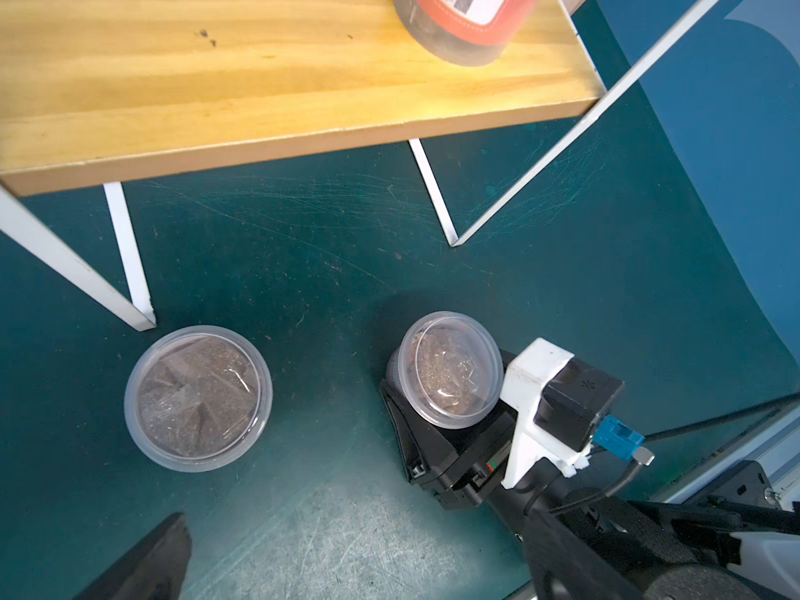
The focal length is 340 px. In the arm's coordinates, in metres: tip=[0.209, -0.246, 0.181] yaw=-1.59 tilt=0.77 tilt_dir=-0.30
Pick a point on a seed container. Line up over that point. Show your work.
Seed container: at (450, 381)
Where the gripper would land: (298, 457)
Offset right in the image ≈ 0.097 m
Offset up in the image ≈ 0.048 m
Image right, in the arm's axes = (cos(yaw), sin(yaw)) = (cos(-1.59), sin(-1.59)) = (-0.019, -1.000)
Image up, in the arm's axes = (-sin(yaw), cos(yaw)) = (1.000, -0.019)
Move = offset right × image right + offset up × image up = 0.097 × (-0.019, -1.000) + 0.048 × (1.000, -0.019) = (0.046, -0.098) m
New position = tip + move = (0.209, -0.246) + (0.046, -0.098) = (0.255, -0.344) m
Length of the move = √(0.046² + (-0.098)²) = 0.108 m
Lined up before the move (within 0.02 m)? 0.108 ≥ 0.02, so no
